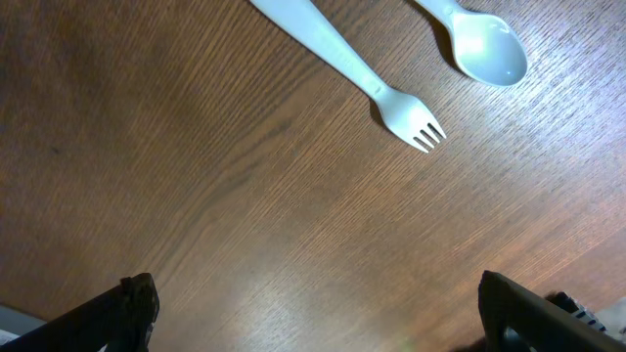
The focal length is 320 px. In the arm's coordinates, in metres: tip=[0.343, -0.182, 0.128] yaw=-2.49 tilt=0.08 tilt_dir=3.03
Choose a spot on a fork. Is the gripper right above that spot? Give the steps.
Fork: at (296, 16)
Spot straight below the gripper: (299, 133)
Error right in the image: about -0.001 m
Error up in the image: about 0.071 m
Image right, in the arm's axes = (cos(yaw), sin(yaw)) = (cos(-2.49), sin(-2.49)) = (-0.795, -0.606)
Image up, in the arm's axes = (-sin(yaw), cos(yaw)) = (0.606, -0.795)
Move = error right * image right + error up * image up = -0.001 * (-0.795, -0.606) + 0.071 * (0.606, -0.795) = (0.044, -0.056) m
Target = tip + move = (0.343, -0.182) + (0.044, -0.056) = (0.387, -0.238) m
Length of the move = sqrt(0.044^2 + (-0.056)^2) = 0.071 m
Lined up (within 0.02 m)? 0.071 >= 0.02, so no
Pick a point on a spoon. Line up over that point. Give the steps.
Spoon: at (487, 48)
Spot straight below the gripper: (299, 133)
Error right in the image: about 0.111 m
Error up in the image: about 0.055 m
Image right, in the arm's axes = (cos(yaw), sin(yaw)) = (cos(-2.49), sin(-2.49)) = (-0.795, -0.606)
Image up, in the arm's axes = (-sin(yaw), cos(yaw)) = (0.606, -0.795)
Move = error right * image right + error up * image up = 0.111 * (-0.795, -0.606) + 0.055 * (0.606, -0.795) = (-0.055, -0.111) m
Target = tip + move = (0.343, -0.182) + (-0.055, -0.111) = (0.288, -0.293) m
Length of the move = sqrt((-0.055)^2 + (-0.111)^2) = 0.124 m
Lined up already (within 0.02 m)? 0.124 >= 0.02, so no
